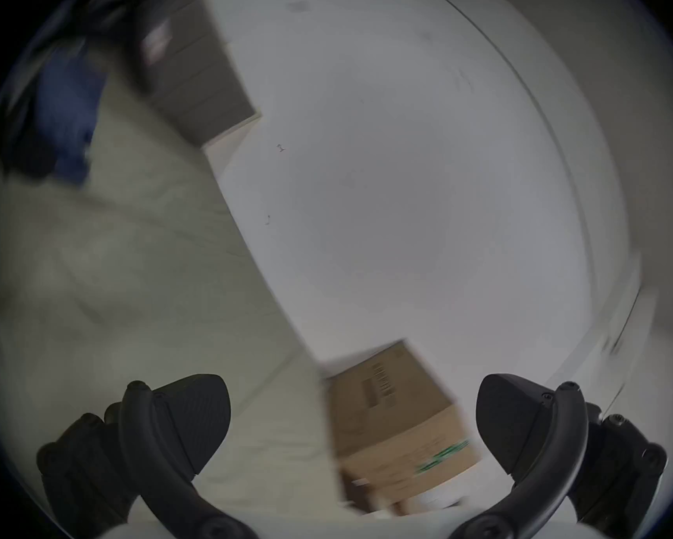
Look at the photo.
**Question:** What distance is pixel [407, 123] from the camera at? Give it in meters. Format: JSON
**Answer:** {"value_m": 1.039}

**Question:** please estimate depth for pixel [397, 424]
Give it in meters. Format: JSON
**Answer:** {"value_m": 0.648}

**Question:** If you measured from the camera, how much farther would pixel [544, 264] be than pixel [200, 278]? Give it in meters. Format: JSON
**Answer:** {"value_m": 0.561}

